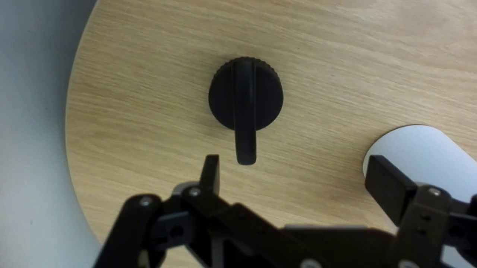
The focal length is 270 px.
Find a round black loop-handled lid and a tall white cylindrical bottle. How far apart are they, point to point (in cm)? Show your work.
Round black loop-handled lid: at (246, 100), depth ≈ 21.3 cm
Tall white cylindrical bottle: at (420, 150), depth ≈ 24.9 cm
Gap in the image plane ≈ 16.5 cm
Depth gap = 24.9 - 21.3 = 3.6 cm
Distance = sqrt(gap in the image plane^2 + depth gap^2) = sqrt(16.5^2 + 3.6^2) = 16.9 cm
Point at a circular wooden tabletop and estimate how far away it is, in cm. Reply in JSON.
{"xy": [149, 66], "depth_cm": 25.5}
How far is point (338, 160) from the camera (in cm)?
30.7
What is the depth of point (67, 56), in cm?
27.6
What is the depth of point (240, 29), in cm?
23.5
